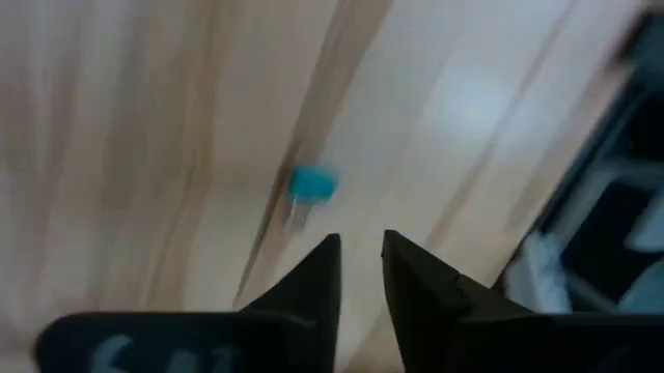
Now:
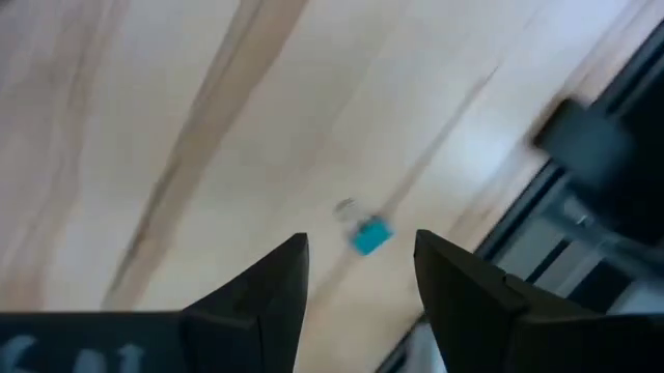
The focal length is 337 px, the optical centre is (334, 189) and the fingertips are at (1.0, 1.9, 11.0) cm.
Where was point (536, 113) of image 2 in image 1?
[618, 34]
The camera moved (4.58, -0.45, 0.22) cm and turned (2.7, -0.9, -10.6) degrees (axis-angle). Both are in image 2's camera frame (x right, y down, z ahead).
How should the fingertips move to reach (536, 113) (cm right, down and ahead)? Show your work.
Match in image 1: (618, 34)
Lens distortion: small
Without the rotation = (618, 34) rotated by (-2.7, 0.9, 10.6) degrees = (645, 105)
Shift in x = 645 - 536 = 109 px
Pixels from centre = 645 - 334 = 311 px
Depth = (focal length * move right - pixels from centre * move ahead) / shift = (337 * 4.58 - 311 * 0.22) / 109 = (1543.46 - 68.42) / 109 = 1475.04 / 109 = 13.5 cm
Right of the camera = (x - centre x) * depth / focal length = (536 - 334) * 13.5 / 337 = 8.1 cm
Down from the camera = (y - centre y) * depth / focal length = (113 - 189) * 13.5 / 337 = -3.0 cm
Offset = (right, down, depth) - fingertips = (8.1, -3.0, 13.5) - (1.0, 1.9, 11.0) = (7.1, -4.9, 2.5) cm
Between the fingers? no
